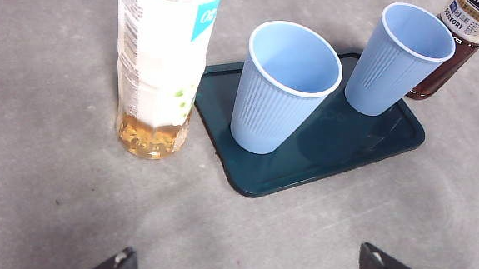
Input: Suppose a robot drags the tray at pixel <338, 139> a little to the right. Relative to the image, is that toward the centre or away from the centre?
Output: away from the centre
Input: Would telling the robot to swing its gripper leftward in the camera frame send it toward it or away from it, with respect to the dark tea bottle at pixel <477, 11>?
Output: away from it
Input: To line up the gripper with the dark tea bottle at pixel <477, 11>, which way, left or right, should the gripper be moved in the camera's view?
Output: right
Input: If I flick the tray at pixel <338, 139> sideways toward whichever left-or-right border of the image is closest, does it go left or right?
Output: right
